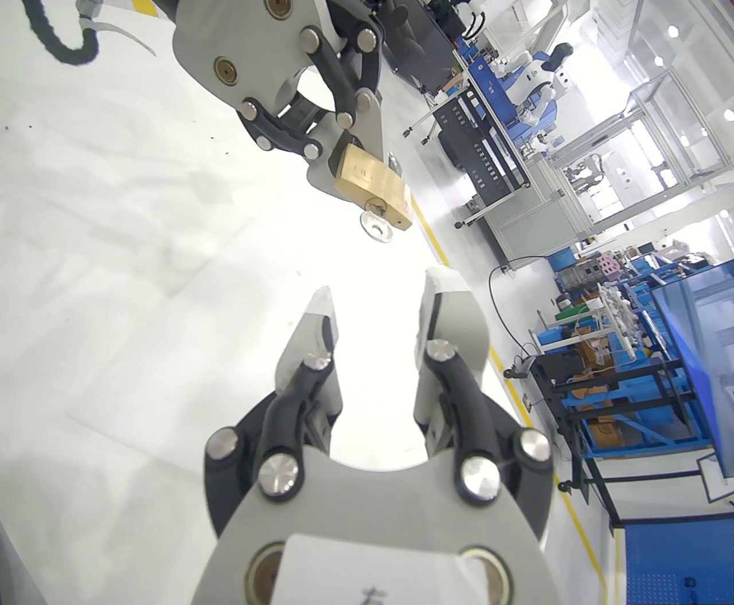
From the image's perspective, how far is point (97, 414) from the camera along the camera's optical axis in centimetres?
17.1

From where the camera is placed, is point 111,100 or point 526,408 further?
point 526,408

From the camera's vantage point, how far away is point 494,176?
2.489 meters

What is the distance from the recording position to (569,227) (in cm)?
257.8

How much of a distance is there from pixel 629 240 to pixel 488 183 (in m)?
3.850

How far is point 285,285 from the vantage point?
313 mm

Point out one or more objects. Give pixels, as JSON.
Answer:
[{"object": "brass padlock", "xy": [371, 185]}, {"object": "silver key", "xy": [374, 225]}]

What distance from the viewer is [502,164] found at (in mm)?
2400

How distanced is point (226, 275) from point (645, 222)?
6654mm

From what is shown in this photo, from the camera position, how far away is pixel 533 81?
105.91 inches

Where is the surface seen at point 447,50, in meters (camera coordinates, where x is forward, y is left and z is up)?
(3.182, -0.917, 2.914)

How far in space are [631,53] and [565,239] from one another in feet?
15.474

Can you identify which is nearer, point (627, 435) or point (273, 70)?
point (273, 70)

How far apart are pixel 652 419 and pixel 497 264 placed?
191.8cm

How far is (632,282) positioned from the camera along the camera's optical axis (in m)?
3.398

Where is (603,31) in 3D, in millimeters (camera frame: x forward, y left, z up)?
(4301, -4113, 4588)

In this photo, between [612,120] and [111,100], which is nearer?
[111,100]

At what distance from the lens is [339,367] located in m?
0.320
